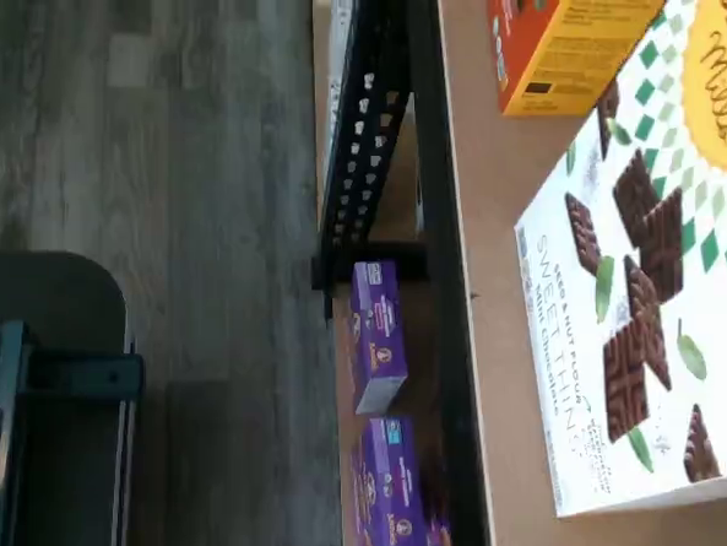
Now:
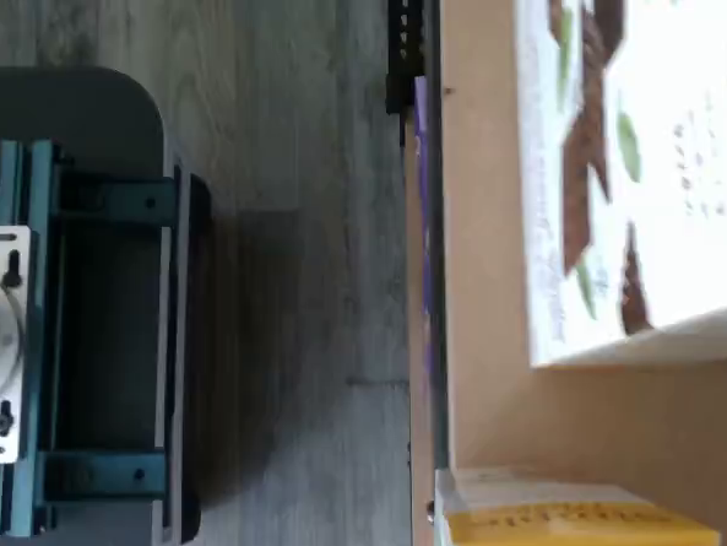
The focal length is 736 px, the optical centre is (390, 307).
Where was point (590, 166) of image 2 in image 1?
[646, 363]
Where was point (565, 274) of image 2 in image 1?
[611, 439]
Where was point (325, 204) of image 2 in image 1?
[254, 374]
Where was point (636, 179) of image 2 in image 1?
[701, 377]
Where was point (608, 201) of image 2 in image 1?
[668, 389]
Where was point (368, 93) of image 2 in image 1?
[295, 273]
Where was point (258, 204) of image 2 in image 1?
[187, 375]
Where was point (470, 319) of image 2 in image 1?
[506, 478]
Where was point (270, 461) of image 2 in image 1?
out of view
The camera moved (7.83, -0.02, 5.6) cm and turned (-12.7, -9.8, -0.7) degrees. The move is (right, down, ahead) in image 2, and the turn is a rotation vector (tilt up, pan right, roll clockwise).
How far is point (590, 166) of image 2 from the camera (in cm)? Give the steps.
Same point in image 1: (646, 363)
Lens distortion: small
Without the rotation = (646, 363) rotated by (12.7, 9.8, 0.7) degrees = (801, 201)
Parallax in x = 801 - 590 = 211 px
Pixels from centre = 801 - 390 = 411 px
Depth = (focal length · move right - pixels from centre · move ahead) / parallax = (736 · 7.83 - 411 · 5.6) / 211 = (5762.88 - 2301.6) / 211 = 3461.28 / 211 = 16.4 cm
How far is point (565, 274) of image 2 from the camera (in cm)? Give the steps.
Same point in image 1: (611, 439)
Lens distortion: small
Without the rotation = (611, 439) rotated by (12.7, 9.8, 0.7) degrees = (752, 281)
Parallax in x = 752 - 565 = 187 px
Pixels from centre = 752 - 390 = 362 px
Depth = (focal length · move right - pixels from centre · move ahead) / parallax = (736 · 7.83 - 362 · 5.6) / 187 = (5762.88 - 2027.2) / 187 = 3735.68 / 187 = 20.0 cm
